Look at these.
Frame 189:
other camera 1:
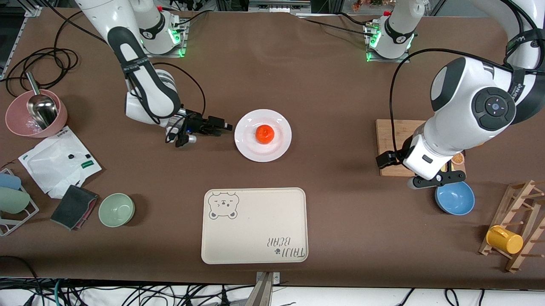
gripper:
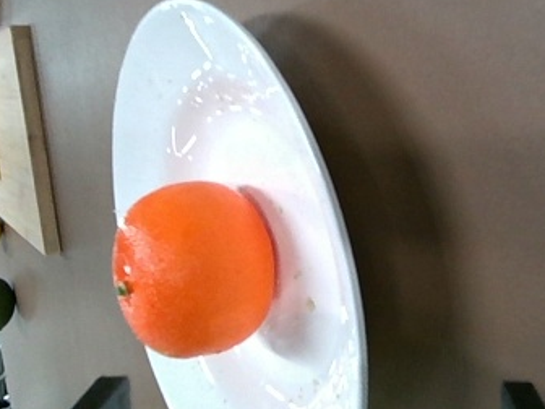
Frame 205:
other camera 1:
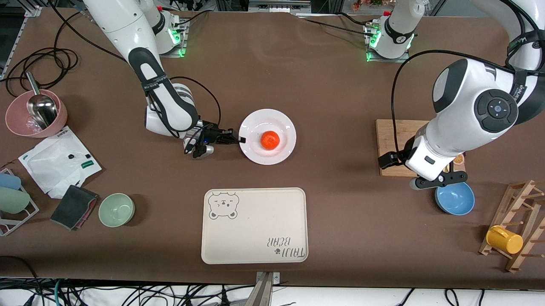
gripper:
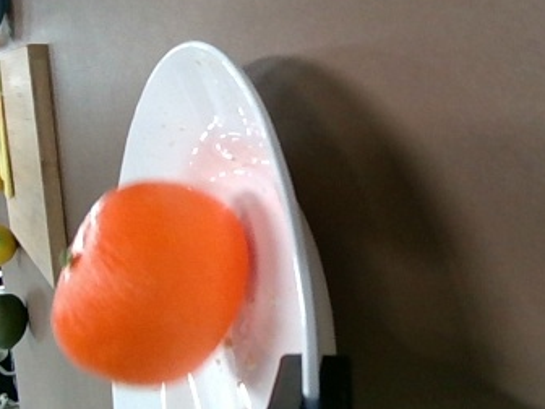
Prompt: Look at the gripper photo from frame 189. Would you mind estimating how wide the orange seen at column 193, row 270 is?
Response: 6.5 centimeters.

